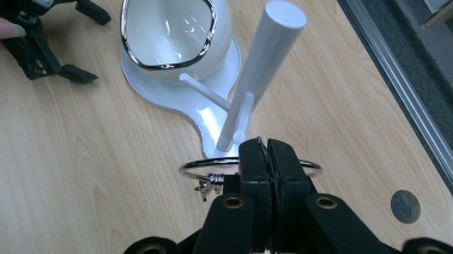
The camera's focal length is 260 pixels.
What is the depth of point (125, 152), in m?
0.337
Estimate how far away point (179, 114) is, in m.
0.362
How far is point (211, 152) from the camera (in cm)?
34.4
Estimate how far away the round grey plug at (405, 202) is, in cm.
38.2
